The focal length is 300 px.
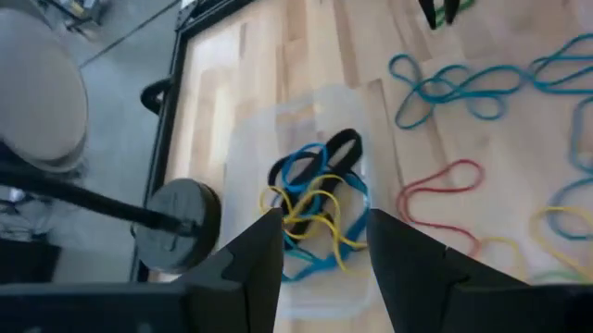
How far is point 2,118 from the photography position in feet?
0.54

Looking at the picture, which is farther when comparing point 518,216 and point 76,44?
point 76,44

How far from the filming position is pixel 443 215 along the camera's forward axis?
0.867 feet

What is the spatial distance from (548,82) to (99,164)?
278.9 cm

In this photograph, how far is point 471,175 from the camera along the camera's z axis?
265mm

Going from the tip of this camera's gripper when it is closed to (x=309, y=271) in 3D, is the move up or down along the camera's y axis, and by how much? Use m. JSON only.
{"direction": "down", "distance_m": 0.077}

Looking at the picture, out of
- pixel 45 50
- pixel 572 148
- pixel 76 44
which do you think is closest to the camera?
pixel 45 50

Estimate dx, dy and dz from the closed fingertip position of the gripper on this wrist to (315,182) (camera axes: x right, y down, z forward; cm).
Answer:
(0.6, -0.6, 19.1)

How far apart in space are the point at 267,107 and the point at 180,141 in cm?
17.4

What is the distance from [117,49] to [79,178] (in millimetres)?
1445

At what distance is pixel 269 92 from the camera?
17.16 inches

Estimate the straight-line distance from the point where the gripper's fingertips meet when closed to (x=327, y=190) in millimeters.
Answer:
187

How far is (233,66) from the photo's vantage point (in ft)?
1.65

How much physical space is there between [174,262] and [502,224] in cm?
34.5

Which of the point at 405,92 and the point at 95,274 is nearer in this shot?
the point at 405,92

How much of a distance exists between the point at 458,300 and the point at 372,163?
26.6 centimetres

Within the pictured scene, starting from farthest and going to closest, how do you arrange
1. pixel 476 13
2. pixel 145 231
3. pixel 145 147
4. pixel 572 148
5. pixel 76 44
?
pixel 76 44
pixel 145 147
pixel 145 231
pixel 476 13
pixel 572 148

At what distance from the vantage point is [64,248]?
2.18 metres

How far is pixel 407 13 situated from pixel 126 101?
2.74m

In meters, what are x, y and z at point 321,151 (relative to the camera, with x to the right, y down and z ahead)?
(0.023, -0.019, 0.318)

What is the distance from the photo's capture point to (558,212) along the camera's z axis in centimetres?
22.5

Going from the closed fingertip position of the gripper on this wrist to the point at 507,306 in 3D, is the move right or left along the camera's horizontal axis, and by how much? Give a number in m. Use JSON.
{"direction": "right", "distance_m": 0.021}

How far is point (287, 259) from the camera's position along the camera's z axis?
12.58 inches

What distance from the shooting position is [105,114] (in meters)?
2.65

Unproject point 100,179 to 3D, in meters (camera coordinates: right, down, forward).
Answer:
(-1.528, 0.080, 2.289)

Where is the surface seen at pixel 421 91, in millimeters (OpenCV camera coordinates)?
(130, -84, 318)

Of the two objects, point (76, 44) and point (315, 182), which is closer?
point (315, 182)
